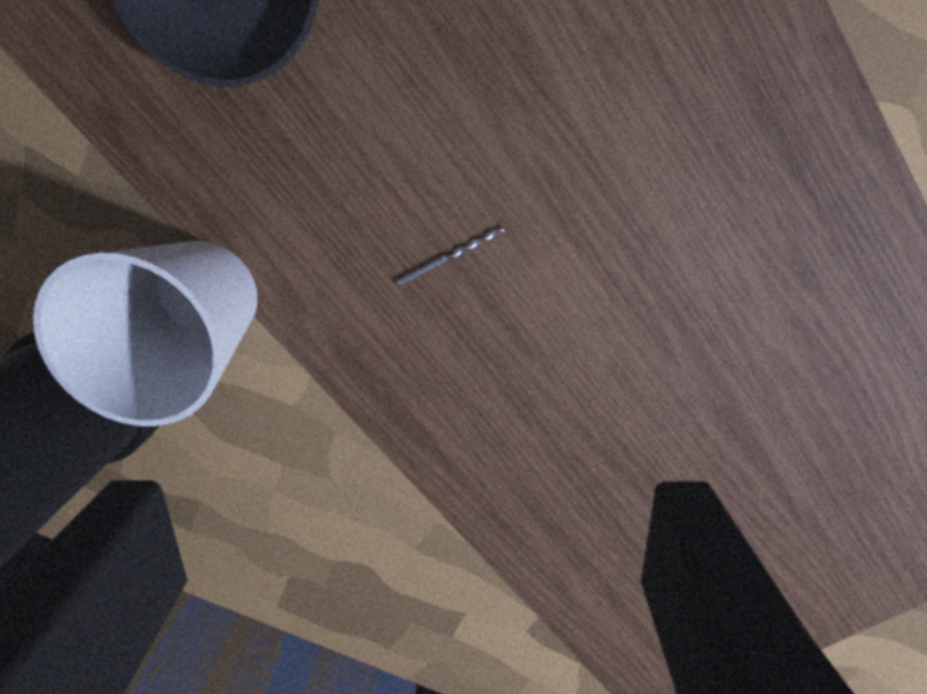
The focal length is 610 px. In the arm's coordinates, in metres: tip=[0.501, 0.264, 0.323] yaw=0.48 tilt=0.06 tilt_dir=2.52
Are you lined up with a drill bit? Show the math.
Drill bit: at (445, 257)
Where the gripper would land: (471, 218)
Error right in the picture ≈ -0.014 m
Error up in the picture ≈ -0.021 m
Picture right, in the arm's axes = (cos(yaw), sin(yaw)) = (cos(0.48), sin(0.48)) = (0.887, 0.462)
Picture up, in the arm's axes = (-sin(yaw), cos(yaw)) = (-0.462, 0.887)
Move = error right × picture right + error up × picture up = -0.014 × (0.887, 0.462) + (-0.021) × (-0.462, 0.887) = (-0.003, -0.025) m
New position = tip + move = (0.501, 0.264) + (-0.003, -0.025) = (0.498, 0.239) m
Distance to move = √((-0.003)² + (-0.025)²) = 0.025 m
Lined up (within 0.02 m)? 0.025 ≥ 0.02, so no
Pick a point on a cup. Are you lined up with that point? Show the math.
Cup: at (144, 327)
Where the gripper would land: (471, 218)
Error right in the picture ≈ -0.178 m
Error up in the picture ≈ -0.055 m
Picture right, in the arm's axes = (cos(yaw), sin(yaw)) = (cos(0.48), sin(0.48)) = (0.887, 0.462)
Picture up, in the arm's axes = (-sin(yaw), cos(yaw)) = (-0.462, 0.887)
Move = error right × picture right + error up × picture up = -0.178 × (0.887, 0.462) + (-0.055) × (-0.462, 0.887) = (-0.132, -0.131) m
New position = tip + move = (0.501, 0.264) + (-0.132, -0.131) = (0.369, 0.133) m
Distance to move = √((-0.132)² + (-0.131)²) = 0.186 m
Lined up (within 0.02 m)? 0.186 ≥ 0.02, so no
